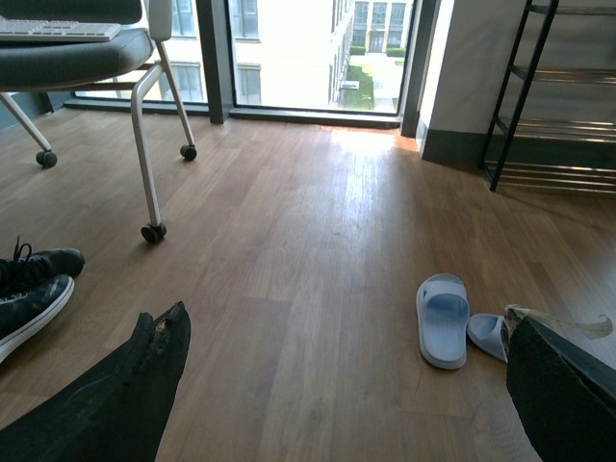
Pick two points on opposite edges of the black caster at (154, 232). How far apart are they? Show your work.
Physical size ≈ 5.5 cm
Opposite edges: (142, 234), (166, 232)
Size in pixels = √((166 − 142)² + (234 − 232)²) = 24 px
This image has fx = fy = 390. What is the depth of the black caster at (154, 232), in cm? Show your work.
Distance = focal length × physical size ÷ size in pixels = 390 × 5.5 ÷ 24 = 89.4 cm
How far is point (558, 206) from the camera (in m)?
1.191
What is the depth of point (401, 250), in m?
0.952
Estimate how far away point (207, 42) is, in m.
1.662
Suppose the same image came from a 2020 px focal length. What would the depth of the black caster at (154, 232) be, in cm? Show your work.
Distance = focal length × physical size ÷ size in pixels = 2020 × 5.5 ÷ 24 = 462.9 cm
